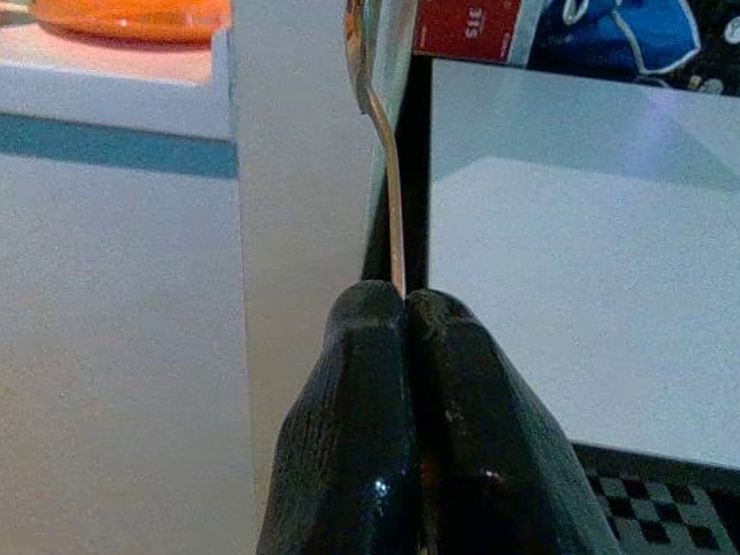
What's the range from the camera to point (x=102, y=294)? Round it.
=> 45 centimeters
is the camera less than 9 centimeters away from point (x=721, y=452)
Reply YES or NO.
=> NO
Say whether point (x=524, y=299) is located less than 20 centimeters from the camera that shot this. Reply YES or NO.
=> NO
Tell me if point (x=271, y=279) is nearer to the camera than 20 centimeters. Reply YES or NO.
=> NO
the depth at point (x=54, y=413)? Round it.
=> 57 centimeters
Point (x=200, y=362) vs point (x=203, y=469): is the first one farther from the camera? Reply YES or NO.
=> NO
